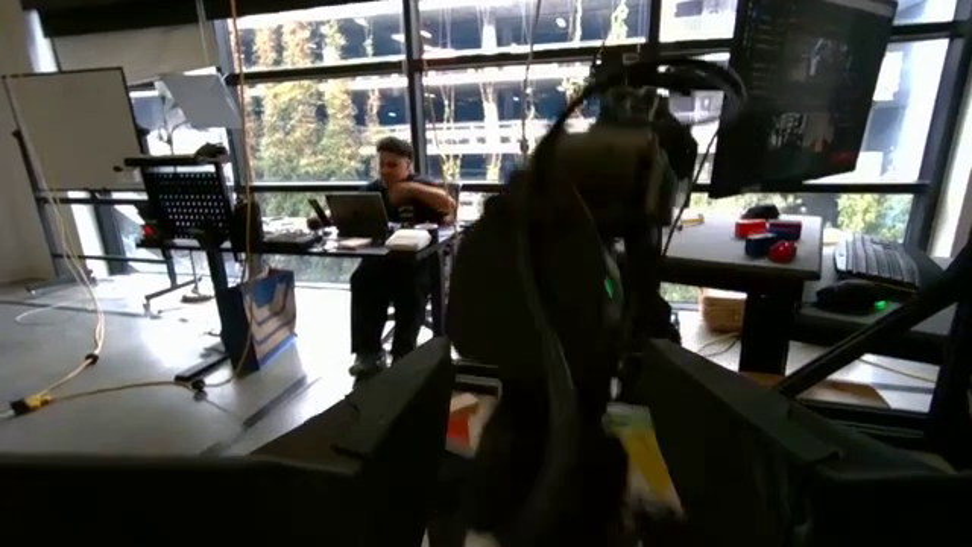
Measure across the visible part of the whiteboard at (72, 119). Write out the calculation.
Physical size ≈ 81.6 cm
Opposite edges: (69, 71), (78, 189)
Apparent size = √((78 − 69)² + (189 − 71)²) = 118 px
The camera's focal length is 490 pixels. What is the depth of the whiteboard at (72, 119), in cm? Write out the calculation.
Depth = focal length × physical size ÷ apparent size = 490 × 81.6 ÷ 118 = 338.8 cm
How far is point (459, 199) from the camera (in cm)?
345.1
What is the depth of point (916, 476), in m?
0.043
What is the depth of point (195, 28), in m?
3.520
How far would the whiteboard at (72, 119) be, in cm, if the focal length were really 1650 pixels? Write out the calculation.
Depth = focal length × physical size ÷ apparent size = 1650 × 81.6 ÷ 118 = 1141.0 cm
